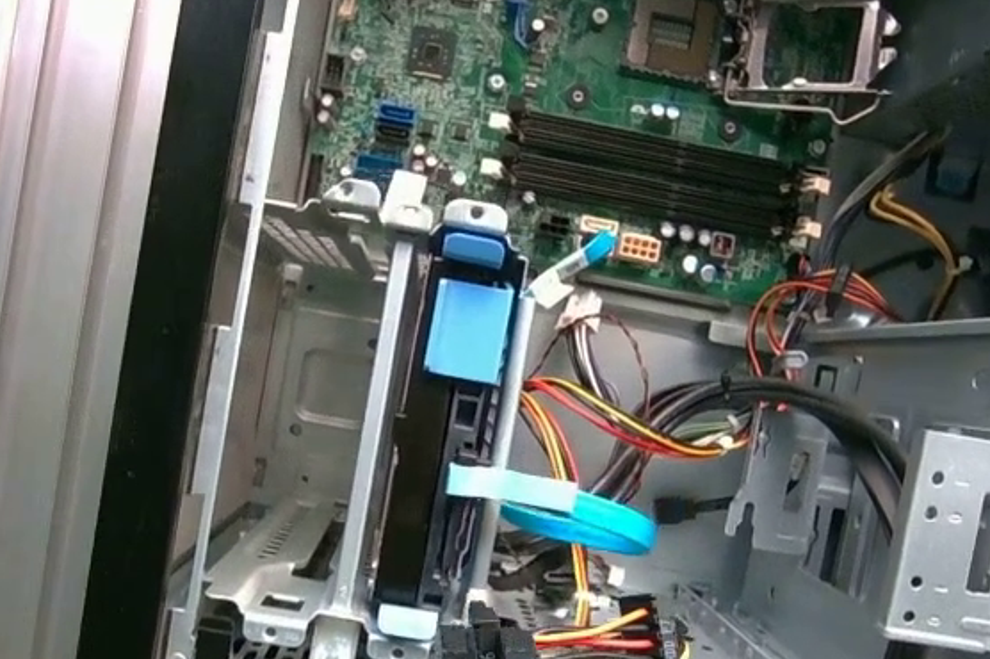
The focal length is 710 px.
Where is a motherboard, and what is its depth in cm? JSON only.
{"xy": [547, 84], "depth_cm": 33.3}
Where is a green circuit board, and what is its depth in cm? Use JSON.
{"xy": [456, 84], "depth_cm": 33.1}
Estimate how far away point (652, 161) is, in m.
0.331
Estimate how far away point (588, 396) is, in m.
0.286
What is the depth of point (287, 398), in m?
0.348
